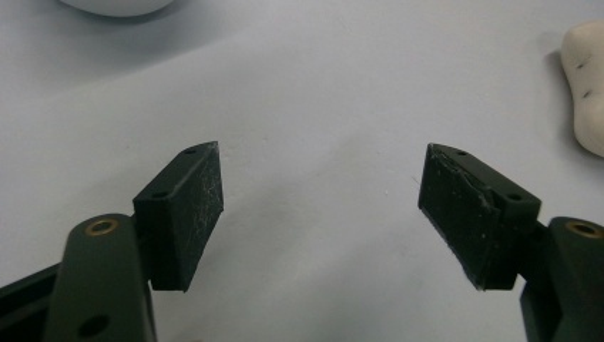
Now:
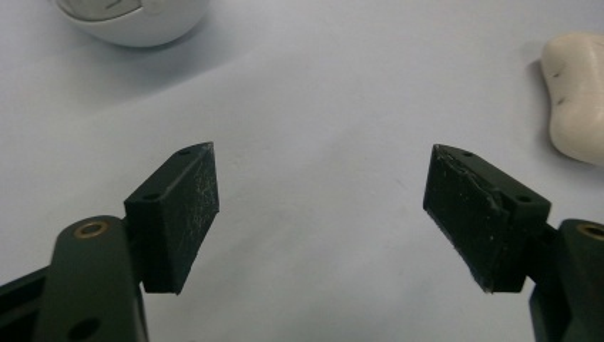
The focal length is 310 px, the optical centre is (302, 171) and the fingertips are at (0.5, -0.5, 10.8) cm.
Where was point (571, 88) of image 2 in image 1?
[599, 80]
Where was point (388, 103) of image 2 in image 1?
[399, 92]
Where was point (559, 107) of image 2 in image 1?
[585, 100]
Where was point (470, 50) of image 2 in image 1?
[485, 38]
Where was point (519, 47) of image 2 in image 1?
[535, 37]
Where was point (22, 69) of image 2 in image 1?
out of view
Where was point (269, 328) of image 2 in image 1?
out of view
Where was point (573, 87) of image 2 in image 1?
[600, 79]
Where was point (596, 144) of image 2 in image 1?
out of view
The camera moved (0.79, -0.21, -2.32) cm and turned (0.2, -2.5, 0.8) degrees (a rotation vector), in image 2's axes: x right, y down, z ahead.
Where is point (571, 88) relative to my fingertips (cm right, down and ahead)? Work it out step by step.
Same point in image 1: (599, 80)
Lens distortion: small
Corrected for the turn = (599, 80) rotated by (-0.2, 2.5, -0.8) degrees = (624, 73)
Shift in x = 624 - 571 = 53 px
Pixels from centre = 624 - 302 = 322 px
Depth = (focal length * move right - pixels from centre * move ahead) / shift = (310 * 0.79 - 322 * (-2.32)) / 53 = (244.9 - (-747.04)) / 53 = 991.94 / 53 = 18.7 cm
Right of the camera: about 16.4 cm
Down from the camera: about -5.0 cm
Offset = (right, down, depth) - fingertips = (16.4, -5.0, 18.7) - (0.5, -0.5, 10.8) = (15.9, -4.5, 7.9) cm
Between the fingers? no
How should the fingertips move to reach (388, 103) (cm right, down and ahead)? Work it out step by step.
Same point in image 1: (399, 92)
Lens distortion: small
Corrected for the turn = (399, 92) rotated by (-0.2, 2.5, -0.8) degrees = (413, 91)
Shift in x = 413 - 388 = 25 px
Pixels from centre = 413 - 302 = 111 px
Depth = (focal length * move right - pixels from centre * move ahead) / shift = (310 * 0.79 - 111 * (-2.32)) / 25 = (244.9 - (-257.52)) / 25 = 502.42 / 25 = 20.1 cm
Right of the camera = (x - centre x) * depth / focal length = (388 - 302) * 20.1 / 310 = 5.6 cm
Down from the camera = (y - centre y) * depth / focal length = (103 - 171) * 20.1 / 310 = -4.4 cm
Offset = (right, down, depth) - fingertips = (5.6, -4.4, 20.1) - (0.5, -0.5, 10.8) = (5.1, -3.9, 9.3) cm
Between the fingers? no
